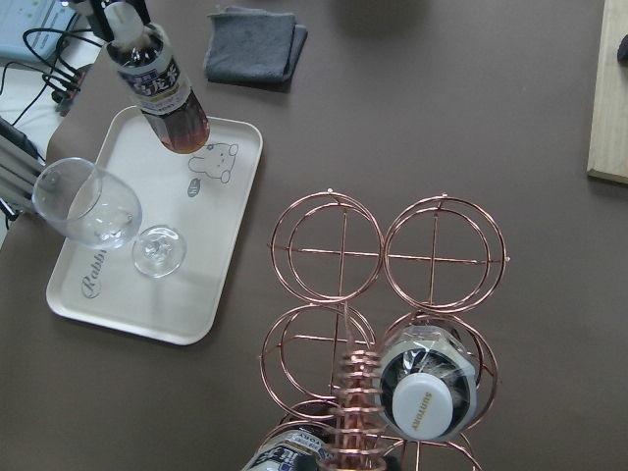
Camera-to-surface at (118,185) range?
A. 77.4 centimeters
B. 43.1 centimeters
Answer: B. 43.1 centimeters
What's the range from the camera to the surface at (305,99)?
A. 15.9 centimeters
B. 40.3 centimeters
C. 25.3 centimeters
D. 64.0 centimeters
Answer: D. 64.0 centimeters
Please compute the straight-line distance between the surface at (556,98) and the surface at (484,55).
A. 11.4 centimeters
B. 3.6 centimeters
C. 6.4 centimeters
Answer: A. 11.4 centimeters
